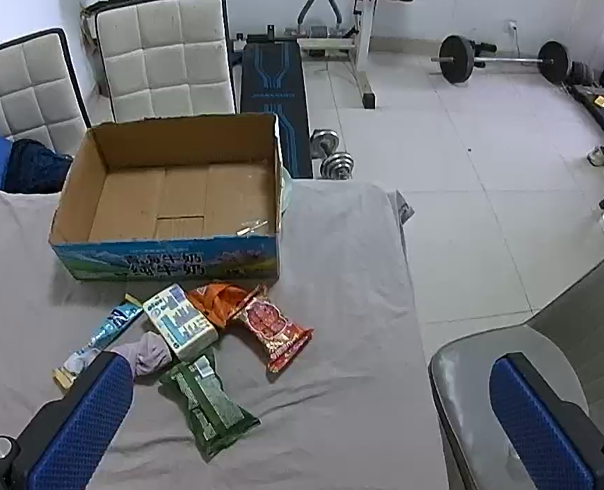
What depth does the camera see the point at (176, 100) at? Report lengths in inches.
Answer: Looks like 52.7 inches.
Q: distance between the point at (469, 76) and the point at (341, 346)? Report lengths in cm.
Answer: Around 213.5 centimeters, point to point.
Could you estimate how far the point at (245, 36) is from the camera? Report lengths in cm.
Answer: About 223.2 centimeters.
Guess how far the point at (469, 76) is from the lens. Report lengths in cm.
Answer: I'd say 222.7 centimeters.
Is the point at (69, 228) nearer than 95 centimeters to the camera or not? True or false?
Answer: true
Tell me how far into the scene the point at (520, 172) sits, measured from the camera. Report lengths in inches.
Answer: About 74.9 inches from the camera.
